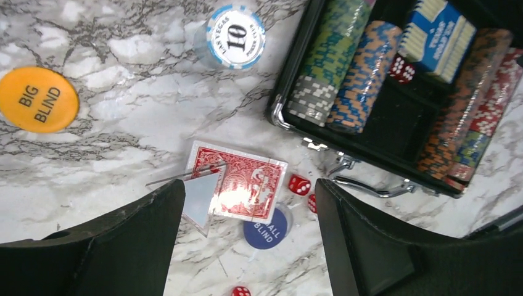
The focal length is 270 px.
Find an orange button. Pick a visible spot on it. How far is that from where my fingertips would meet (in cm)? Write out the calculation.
Where the fingertips would meet: pixel (250, 185), depth ≈ 14.9 cm
Orange button: pixel (38, 98), depth ≈ 19.6 cm
Ahead = object depth - fingertip depth = 19.6 - 14.9 = 4.7 cm
Right of the fingertips ≈ -16.0 cm
Down from the fingertips ≈ -5.7 cm
Distance = √(ahead² + right² + down²) = √(4.7² + (-16.0)² + (-5.7)²) = 17.6 cm
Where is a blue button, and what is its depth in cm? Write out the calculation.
Location: (266, 229)
Edges: (246, 241), (291, 215)
Size in pixels = √((291 - 246)² + (241 - 215)²) = 52 px
Real size ≈ 5.7 cm
Distance from the camera = focal length × real size / size in pixels = 270 × 5.7 / 52 = 29.6 cm
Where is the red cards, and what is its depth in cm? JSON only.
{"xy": [253, 176], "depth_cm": 24.8}
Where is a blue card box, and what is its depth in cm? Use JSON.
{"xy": [438, 37], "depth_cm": 28.1}
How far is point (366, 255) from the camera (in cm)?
8.0
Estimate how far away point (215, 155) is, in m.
0.236
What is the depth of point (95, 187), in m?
0.227
